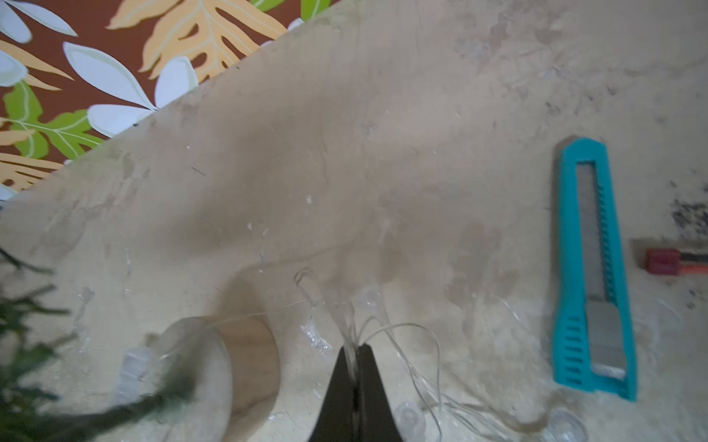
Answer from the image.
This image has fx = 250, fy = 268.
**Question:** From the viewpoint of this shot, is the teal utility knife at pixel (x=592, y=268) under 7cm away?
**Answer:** No.

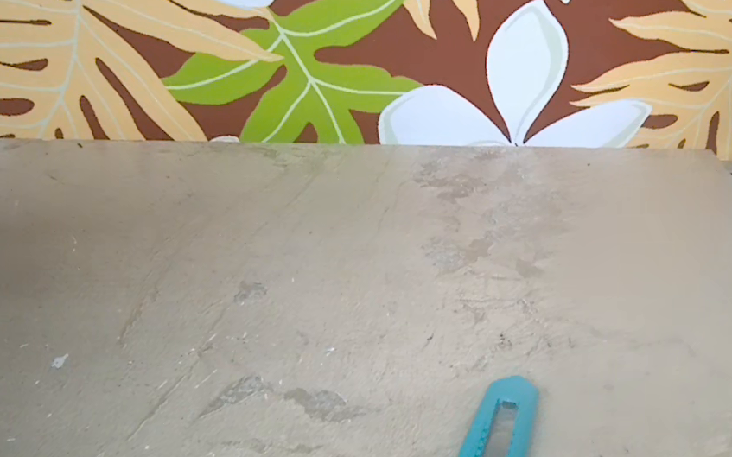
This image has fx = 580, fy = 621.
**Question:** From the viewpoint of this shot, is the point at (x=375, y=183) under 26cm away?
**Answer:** No.

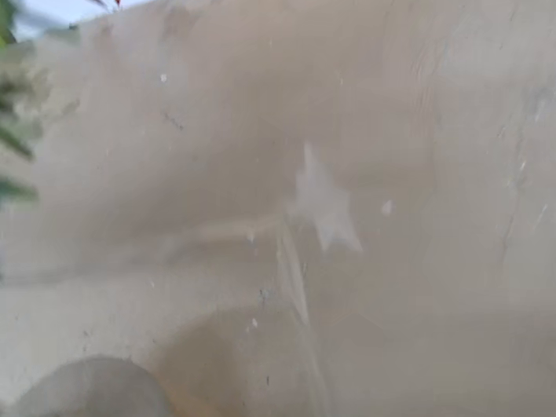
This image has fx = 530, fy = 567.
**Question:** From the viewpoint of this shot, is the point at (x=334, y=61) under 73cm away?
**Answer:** Yes.

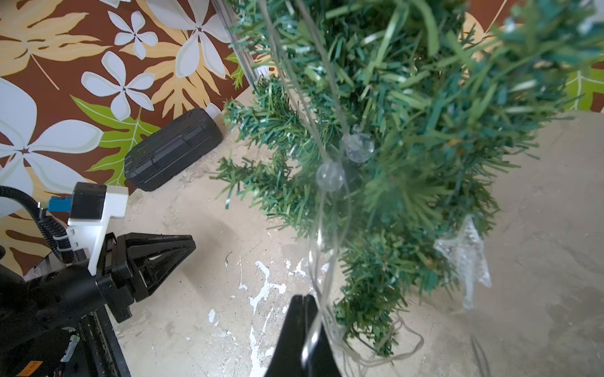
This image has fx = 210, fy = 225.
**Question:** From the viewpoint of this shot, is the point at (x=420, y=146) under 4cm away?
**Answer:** No.

